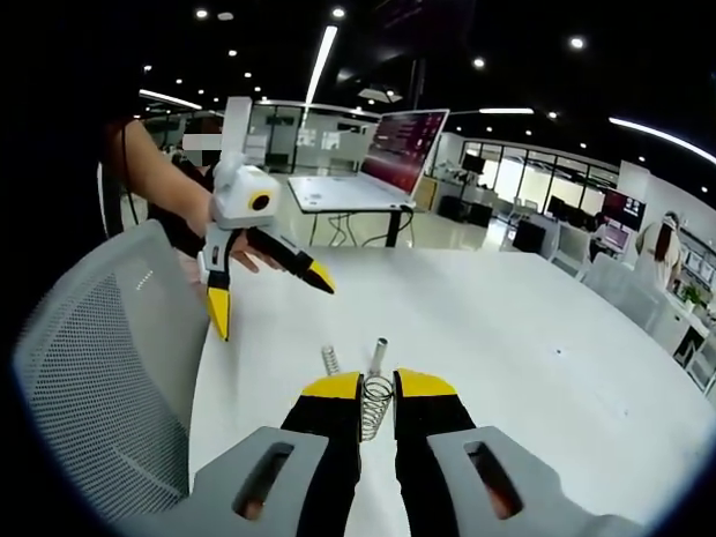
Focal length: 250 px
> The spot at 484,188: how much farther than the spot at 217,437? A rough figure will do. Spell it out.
Four hundred seventy-four centimetres.
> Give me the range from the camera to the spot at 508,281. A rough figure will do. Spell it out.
Sixty-two centimetres.
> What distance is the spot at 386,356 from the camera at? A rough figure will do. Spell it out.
Thirty-two centimetres.
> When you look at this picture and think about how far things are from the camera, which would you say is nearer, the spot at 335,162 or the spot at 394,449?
The spot at 394,449.
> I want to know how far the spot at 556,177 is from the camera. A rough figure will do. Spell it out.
Three hundred ninety centimetres.
